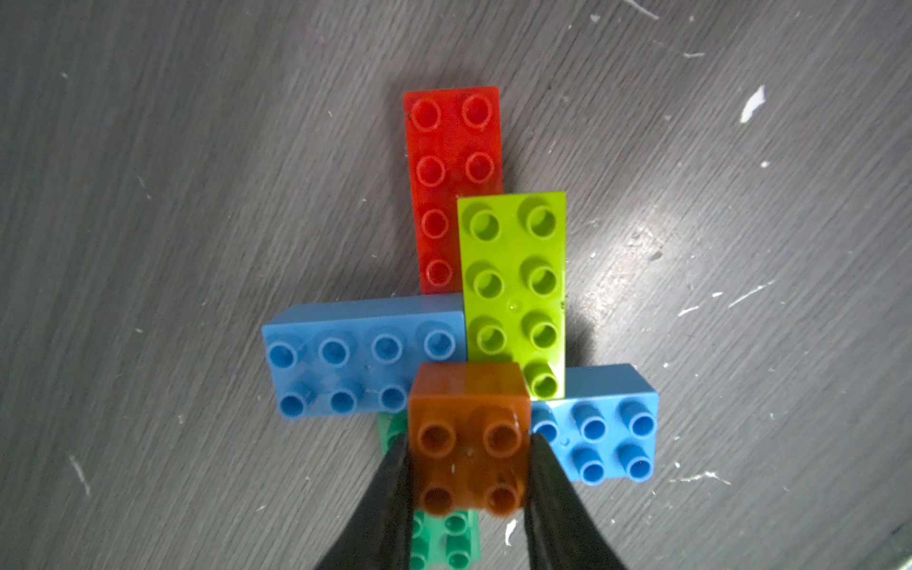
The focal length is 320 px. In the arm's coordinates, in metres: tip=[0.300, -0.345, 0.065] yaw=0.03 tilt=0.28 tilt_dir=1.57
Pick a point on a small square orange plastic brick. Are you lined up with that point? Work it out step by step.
Small square orange plastic brick: at (470, 404)
Spot straight below the gripper: (464, 454)
Error right in the picture ≈ 0.002 m
Error up in the picture ≈ 0.025 m
Picture right, in the arm's axes = (cos(yaw), sin(yaw)) = (cos(0.03), sin(0.03)) = (1.000, 0.030)
Picture up, in the arm's axes = (-sin(yaw), cos(yaw)) = (-0.030, 1.000)
Move = error right × picture right + error up × picture up = 0.002 × (1.000, 0.030) + 0.025 × (-0.030, 1.000) = (0.001, 0.025) m
Target = tip + move = (0.300, -0.345) + (0.001, 0.025) = (0.301, -0.320) m
Length of the move = √(0.001² + 0.025²) = 0.025 m
Lined up (within 0.02 m)? 0.025 ≥ 0.02, so no
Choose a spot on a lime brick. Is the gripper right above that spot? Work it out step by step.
Lime brick: at (511, 226)
Spot straight below the gripper: (464, 454)
Error right in the picture ≈ 0.013 m
Error up in the picture ≈ 0.064 m
Picture right, in the arm's axes = (cos(yaw), sin(yaw)) = (cos(0.03), sin(0.03)) = (1.000, 0.030)
Picture up, in the arm's axes = (-sin(yaw), cos(yaw)) = (-0.030, 1.000)
Move = error right × picture right + error up × picture up = 0.013 × (1.000, 0.030) + 0.064 × (-0.030, 1.000) = (0.011, 0.064) m
Target = tip + move = (0.300, -0.345) + (0.011, 0.064) = (0.311, -0.281) m
Length of the move = √(0.011² + 0.064²) = 0.065 m
Lined up (within 0.02 m)? 0.065 ≥ 0.02, so no
